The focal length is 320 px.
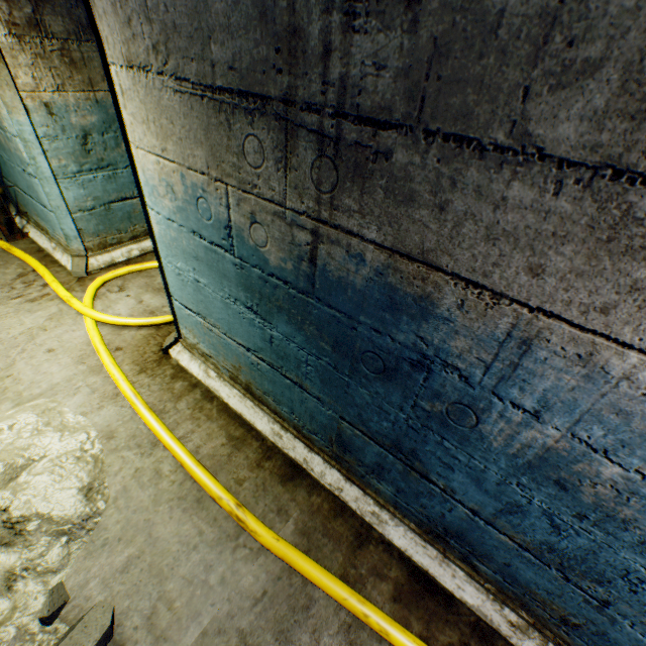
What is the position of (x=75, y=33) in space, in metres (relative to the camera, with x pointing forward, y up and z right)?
(2.65, 2.37, -2.03)

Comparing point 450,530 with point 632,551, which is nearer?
point 632,551

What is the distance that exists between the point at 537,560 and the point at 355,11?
1.92 m

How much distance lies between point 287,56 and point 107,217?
336 centimetres

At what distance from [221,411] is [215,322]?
2.31 feet

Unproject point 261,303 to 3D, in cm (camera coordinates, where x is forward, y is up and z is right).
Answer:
(163, 10, -31)

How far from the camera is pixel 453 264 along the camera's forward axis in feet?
3.03

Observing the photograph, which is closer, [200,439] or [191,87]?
[191,87]

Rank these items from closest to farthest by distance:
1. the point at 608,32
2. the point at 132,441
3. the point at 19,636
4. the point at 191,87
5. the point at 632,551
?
1. the point at 608,32
2. the point at 632,551
3. the point at 191,87
4. the point at 19,636
5. the point at 132,441

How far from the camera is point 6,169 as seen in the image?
3.48 metres

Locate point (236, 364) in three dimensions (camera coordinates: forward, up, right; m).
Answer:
(2.18, -0.28, -0.58)

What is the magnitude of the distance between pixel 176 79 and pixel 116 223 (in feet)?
9.36

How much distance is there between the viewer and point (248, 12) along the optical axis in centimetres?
94

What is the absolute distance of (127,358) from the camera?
265cm

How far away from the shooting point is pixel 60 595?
1505 mm

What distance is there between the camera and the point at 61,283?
3.33m

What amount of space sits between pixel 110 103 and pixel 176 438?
3.14m

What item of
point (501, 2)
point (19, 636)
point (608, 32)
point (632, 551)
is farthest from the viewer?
point (19, 636)

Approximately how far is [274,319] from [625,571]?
5.23 ft

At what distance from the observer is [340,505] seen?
193cm

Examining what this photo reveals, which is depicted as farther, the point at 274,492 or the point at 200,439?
the point at 200,439

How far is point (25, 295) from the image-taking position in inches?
124

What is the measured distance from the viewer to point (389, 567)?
1.72 m
